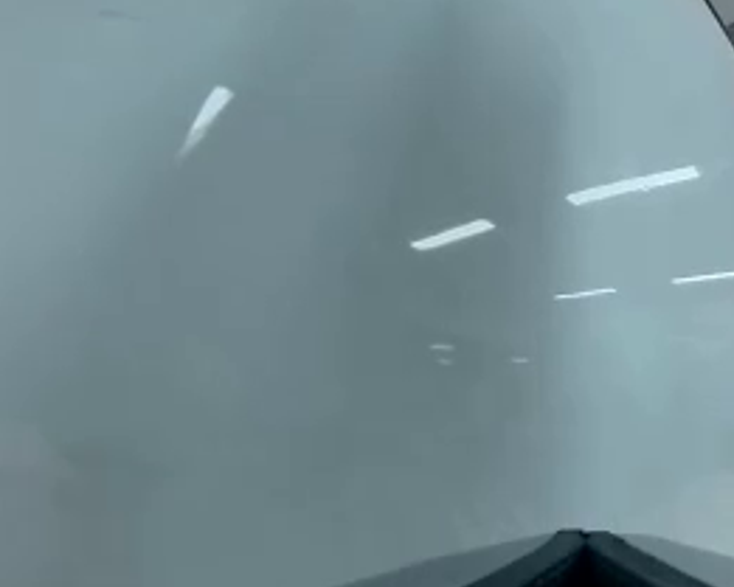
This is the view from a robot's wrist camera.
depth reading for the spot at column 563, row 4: 26.6 centimetres
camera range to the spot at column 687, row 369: 27.7 centimetres
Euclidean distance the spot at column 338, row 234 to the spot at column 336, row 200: 1.3 centimetres
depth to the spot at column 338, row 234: 17.2 centimetres
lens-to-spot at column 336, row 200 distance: 17.3 centimetres
